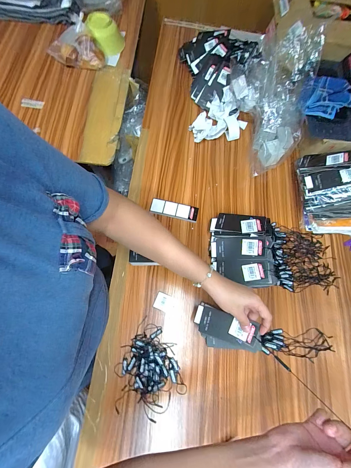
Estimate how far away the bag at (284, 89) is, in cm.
54.0
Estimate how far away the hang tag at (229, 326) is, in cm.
41.6
